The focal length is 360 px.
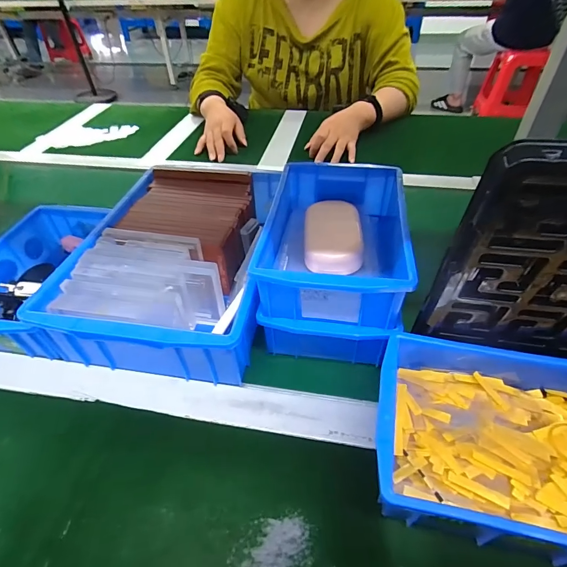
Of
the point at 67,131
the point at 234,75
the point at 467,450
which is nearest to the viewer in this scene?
the point at 467,450

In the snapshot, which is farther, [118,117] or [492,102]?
[492,102]

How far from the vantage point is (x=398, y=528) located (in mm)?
263

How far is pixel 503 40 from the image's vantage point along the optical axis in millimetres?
2156

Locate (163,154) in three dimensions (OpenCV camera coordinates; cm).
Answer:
(-23.7, -25.4, 72.0)

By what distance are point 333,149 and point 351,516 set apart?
57.7 centimetres

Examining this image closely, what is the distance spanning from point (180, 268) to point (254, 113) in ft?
2.12

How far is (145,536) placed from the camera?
265 mm

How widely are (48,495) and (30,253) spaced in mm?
309

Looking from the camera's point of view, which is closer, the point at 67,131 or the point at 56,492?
the point at 56,492

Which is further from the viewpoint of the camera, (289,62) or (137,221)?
(289,62)

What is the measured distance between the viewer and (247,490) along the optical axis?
0.931ft

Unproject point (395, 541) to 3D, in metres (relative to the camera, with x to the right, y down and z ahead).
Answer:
(0.079, 0.183, 0.258)

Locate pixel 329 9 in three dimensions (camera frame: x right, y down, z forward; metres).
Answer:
(0.102, -0.604, 0.803)

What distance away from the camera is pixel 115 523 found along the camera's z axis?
0.27m

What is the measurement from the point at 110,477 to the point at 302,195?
1.117ft

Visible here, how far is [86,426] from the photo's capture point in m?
0.33

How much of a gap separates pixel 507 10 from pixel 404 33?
6.163 ft

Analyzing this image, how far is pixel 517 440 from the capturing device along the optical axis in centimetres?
27.1

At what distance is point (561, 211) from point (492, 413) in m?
0.17

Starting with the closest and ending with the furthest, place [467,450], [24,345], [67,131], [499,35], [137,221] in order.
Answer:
[467,450] → [24,345] → [137,221] → [67,131] → [499,35]

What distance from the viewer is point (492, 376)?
1.018 ft

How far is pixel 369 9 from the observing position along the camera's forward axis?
786 millimetres
